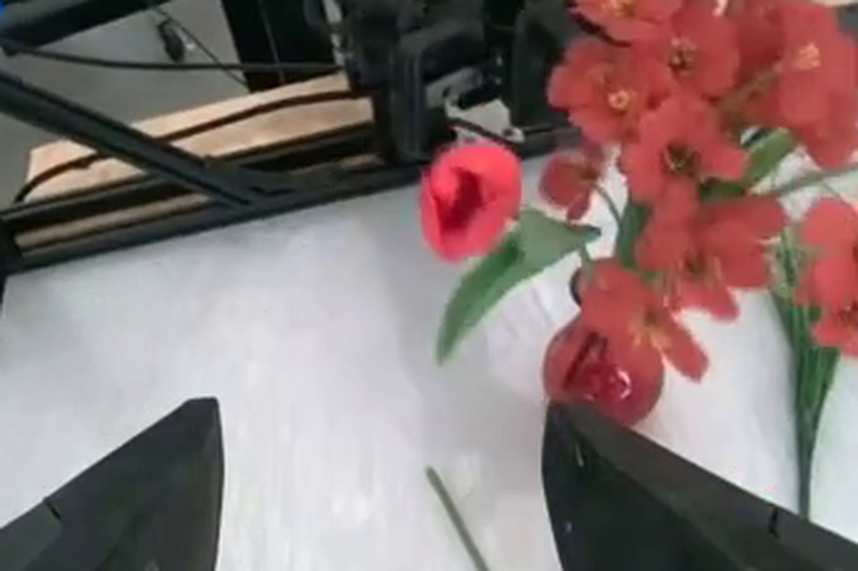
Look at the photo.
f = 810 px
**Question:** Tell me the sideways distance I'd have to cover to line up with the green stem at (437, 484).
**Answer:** right by 6.5 cm

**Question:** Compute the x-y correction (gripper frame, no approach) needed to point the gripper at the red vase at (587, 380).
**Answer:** right by 14.7 cm; down by 15.0 cm

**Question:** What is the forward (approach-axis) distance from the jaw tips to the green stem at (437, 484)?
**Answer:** 32.1 cm

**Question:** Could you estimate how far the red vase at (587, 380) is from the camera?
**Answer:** 46.3 cm

